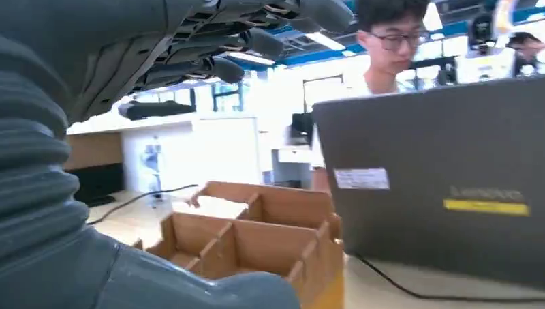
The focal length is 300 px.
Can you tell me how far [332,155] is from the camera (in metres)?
0.374

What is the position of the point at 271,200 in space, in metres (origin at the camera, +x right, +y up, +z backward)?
(-0.001, -0.052, -0.336)

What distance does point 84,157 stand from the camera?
1.155 meters

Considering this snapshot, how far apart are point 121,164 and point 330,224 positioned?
1.181m

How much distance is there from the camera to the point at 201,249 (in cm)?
34.7

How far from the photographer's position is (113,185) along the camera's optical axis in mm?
1210

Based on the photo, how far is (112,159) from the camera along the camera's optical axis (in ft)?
3.982

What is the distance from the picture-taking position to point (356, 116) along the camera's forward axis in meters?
0.339

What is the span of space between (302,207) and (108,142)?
3.749ft

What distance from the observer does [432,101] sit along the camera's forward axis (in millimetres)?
300

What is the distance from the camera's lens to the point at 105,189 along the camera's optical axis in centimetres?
119.0

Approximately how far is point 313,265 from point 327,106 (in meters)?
0.184

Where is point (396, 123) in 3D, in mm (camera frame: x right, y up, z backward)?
(137, 35, -324)

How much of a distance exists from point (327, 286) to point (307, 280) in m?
0.047

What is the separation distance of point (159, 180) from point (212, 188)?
2.496ft

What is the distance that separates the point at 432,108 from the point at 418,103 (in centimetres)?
1.5

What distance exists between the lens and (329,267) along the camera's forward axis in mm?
273

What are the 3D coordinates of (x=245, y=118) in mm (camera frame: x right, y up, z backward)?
(-66, 89, -728)
